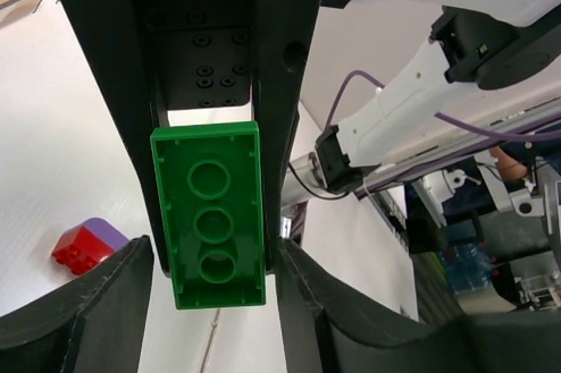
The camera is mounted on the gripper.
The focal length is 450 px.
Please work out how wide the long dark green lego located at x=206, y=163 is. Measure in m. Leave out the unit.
0.033

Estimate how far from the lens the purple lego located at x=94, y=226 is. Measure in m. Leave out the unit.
0.370

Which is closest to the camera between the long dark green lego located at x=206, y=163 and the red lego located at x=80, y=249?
long dark green lego

